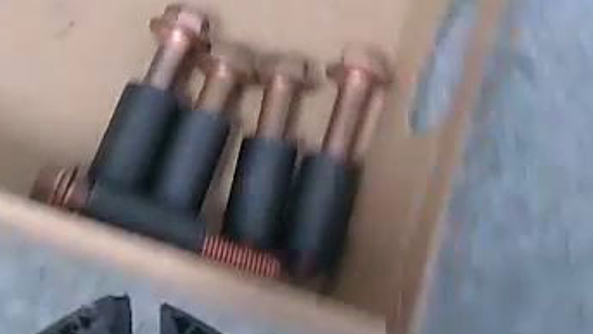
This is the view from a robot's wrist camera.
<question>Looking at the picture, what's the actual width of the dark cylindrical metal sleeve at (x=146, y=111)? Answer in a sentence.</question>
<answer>From the image, the width of the dark cylindrical metal sleeve at (x=146, y=111) is estimated at 0.018 m.</answer>
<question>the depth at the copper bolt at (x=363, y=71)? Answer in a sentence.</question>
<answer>The camera sees the copper bolt at (x=363, y=71) at a depth of 0.263 m.</answer>
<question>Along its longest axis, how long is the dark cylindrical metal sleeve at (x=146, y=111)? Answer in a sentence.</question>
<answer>The longest measurement of the dark cylindrical metal sleeve at (x=146, y=111) is around 0.033 m.</answer>
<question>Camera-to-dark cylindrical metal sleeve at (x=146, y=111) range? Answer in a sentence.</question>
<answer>As far as I can tell, the dark cylindrical metal sleeve at (x=146, y=111) is 0.240 m from the camera.</answer>
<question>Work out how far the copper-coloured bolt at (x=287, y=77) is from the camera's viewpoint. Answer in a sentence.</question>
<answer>Measured from the camera, the copper-coloured bolt at (x=287, y=77) is 0.254 m away.</answer>
